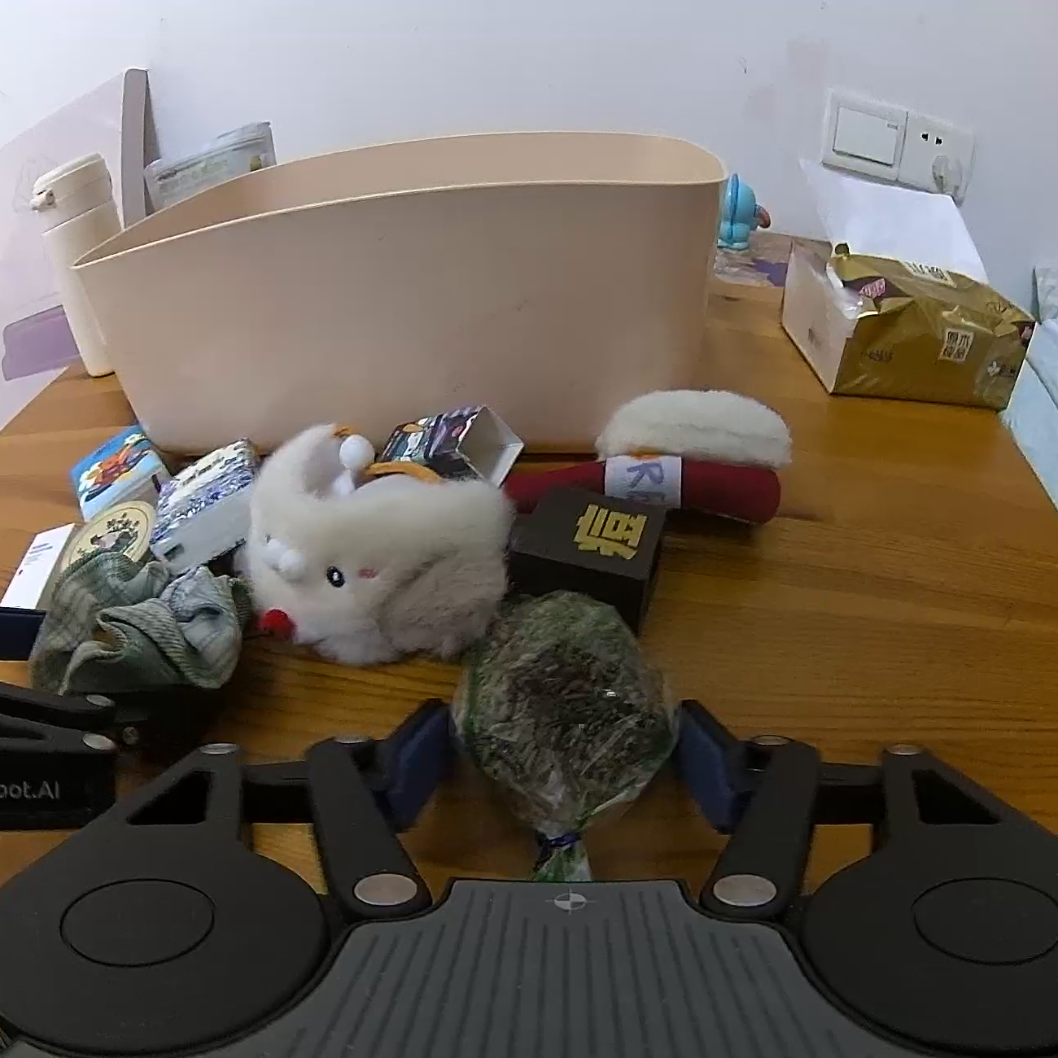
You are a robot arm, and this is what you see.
Set the gripper width for the white plush toy: how wide is it? -> 5.8 centimetres.
